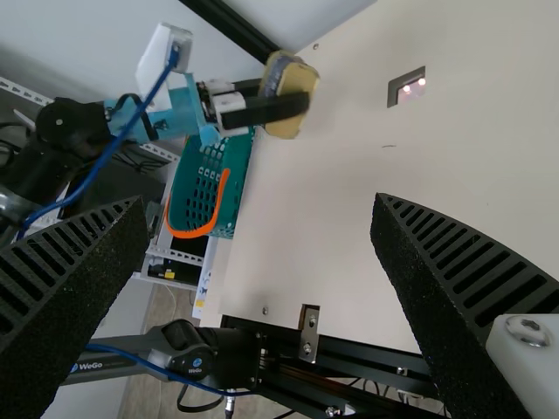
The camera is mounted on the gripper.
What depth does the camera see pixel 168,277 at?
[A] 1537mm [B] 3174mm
A

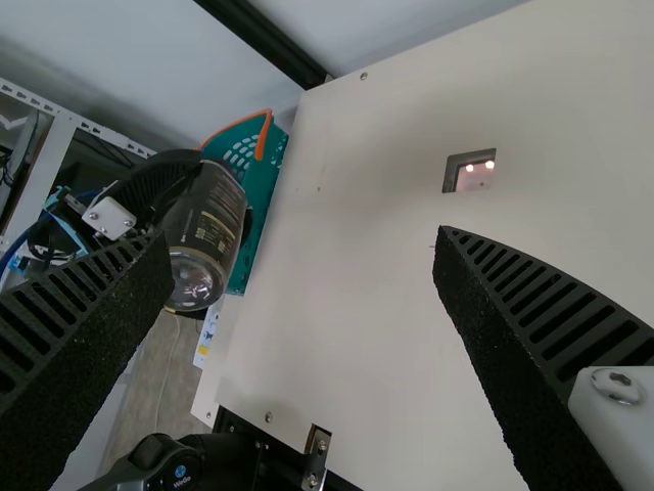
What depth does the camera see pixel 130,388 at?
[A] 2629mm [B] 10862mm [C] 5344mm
A

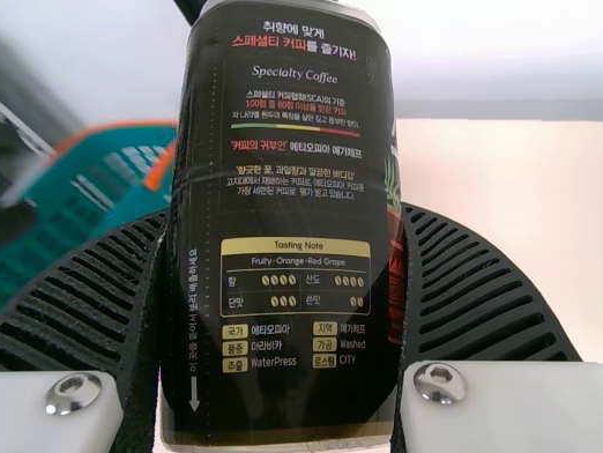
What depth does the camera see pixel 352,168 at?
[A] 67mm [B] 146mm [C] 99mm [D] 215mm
C

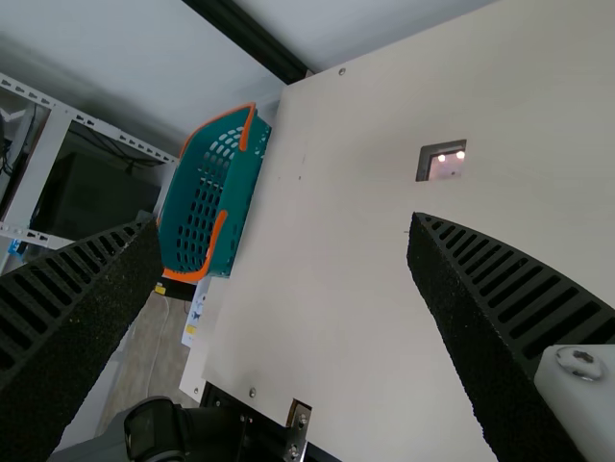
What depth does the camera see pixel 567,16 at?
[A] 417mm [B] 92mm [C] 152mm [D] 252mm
A

